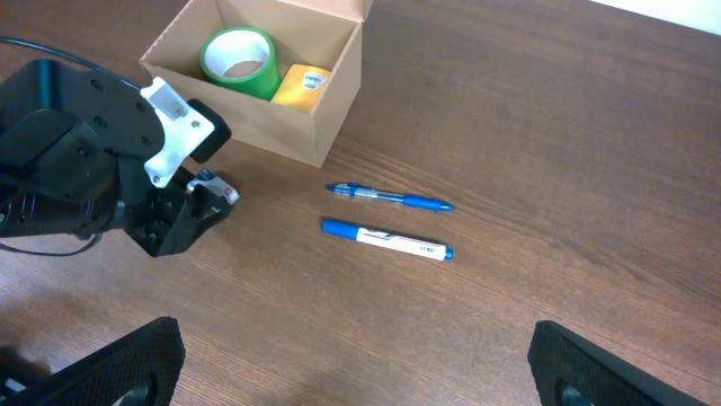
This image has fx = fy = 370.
Input: What's the camera depth reading for the spot at pixel (203, 94) in cm? Leave out the unit.
Output: 38
Input: So how far away from us is the spot at pixel (508, 128) in this picture in cm? Leave out the unit.
Output: 46
Input: 9 centimeters — is the spot at pixel (90, 155) closer than that to the camera? True or false?
Output: false
Input: Which lies at the greater depth: the spot at pixel (545, 130) or the spot at pixel (217, 218)?
Output: spot at pixel (545, 130)
